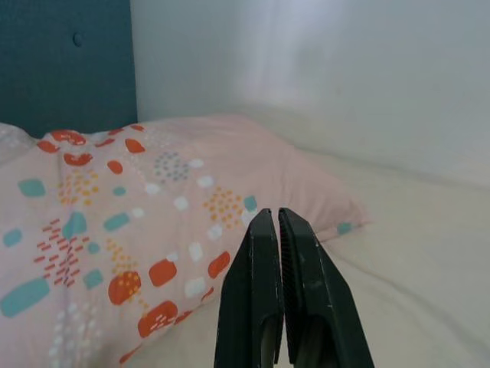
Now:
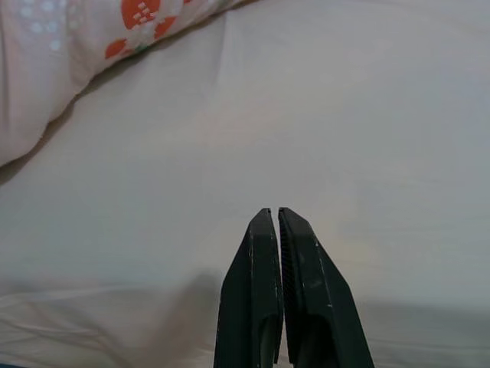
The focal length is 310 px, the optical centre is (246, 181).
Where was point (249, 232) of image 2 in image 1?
on the gripper
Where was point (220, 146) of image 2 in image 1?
out of view
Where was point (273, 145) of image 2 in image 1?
out of view
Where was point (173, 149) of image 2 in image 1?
out of view
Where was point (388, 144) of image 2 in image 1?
out of view
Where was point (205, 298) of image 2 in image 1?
out of view
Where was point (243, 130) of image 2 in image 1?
out of view
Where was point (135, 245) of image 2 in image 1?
out of view
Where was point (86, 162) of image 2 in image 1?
out of view
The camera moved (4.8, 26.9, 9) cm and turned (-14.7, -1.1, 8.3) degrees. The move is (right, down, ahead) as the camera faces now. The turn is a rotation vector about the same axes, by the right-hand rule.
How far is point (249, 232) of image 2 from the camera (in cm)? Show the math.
Match in image 1: it moves with the camera, so can't triangulate
Estimated depth ≈ 8.9 cm
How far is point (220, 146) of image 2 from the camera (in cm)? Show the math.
Match in image 1: out of view, so can't triangulate
Estimated depth ≈ 25.0 cm
